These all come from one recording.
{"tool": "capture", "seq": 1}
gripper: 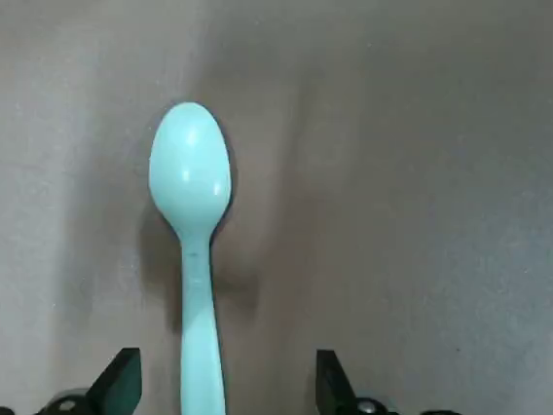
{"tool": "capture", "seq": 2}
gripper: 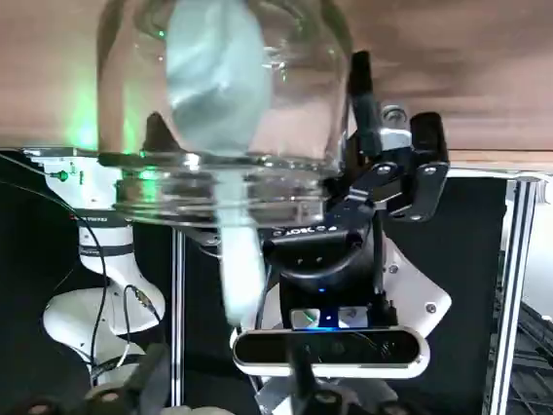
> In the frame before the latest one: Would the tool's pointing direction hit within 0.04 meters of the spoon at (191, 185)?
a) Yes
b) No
b) No
